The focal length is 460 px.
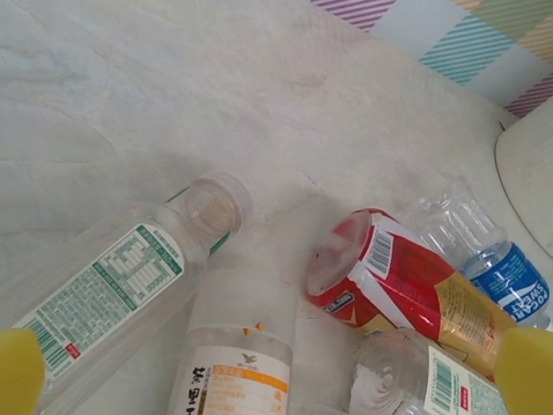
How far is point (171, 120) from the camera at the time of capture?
1.067 ft

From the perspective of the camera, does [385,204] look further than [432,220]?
Yes

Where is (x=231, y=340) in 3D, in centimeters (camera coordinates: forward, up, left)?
(21.6, -6.2, 2.1)

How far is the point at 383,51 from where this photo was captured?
547 mm

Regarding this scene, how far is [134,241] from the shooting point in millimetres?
206

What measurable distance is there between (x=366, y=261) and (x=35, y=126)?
21.5 centimetres

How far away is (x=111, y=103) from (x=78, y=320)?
174 millimetres

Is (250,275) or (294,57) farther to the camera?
(294,57)

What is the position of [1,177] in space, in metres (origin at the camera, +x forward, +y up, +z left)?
(0.244, 0.017, 0.152)

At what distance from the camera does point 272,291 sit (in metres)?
0.240

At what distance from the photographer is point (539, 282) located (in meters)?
0.364

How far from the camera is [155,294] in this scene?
0.662ft

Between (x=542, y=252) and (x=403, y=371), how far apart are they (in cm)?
35.0

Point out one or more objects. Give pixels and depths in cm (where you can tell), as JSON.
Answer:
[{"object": "orange-labelled bottle", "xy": [237, 394], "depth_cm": 20.3}, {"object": "blue-labelled bottle", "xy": [496, 267], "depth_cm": 36.1}, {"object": "clear bottle", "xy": [110, 302]}, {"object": "crushed red bottle", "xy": [382, 279], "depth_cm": 27.5}]

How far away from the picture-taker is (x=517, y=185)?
0.526 m

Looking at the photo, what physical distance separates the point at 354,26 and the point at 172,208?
0.414 metres

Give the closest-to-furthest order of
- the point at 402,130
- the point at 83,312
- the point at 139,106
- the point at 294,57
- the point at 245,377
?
the point at 83,312 < the point at 245,377 < the point at 139,106 < the point at 294,57 < the point at 402,130

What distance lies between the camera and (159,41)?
355 millimetres
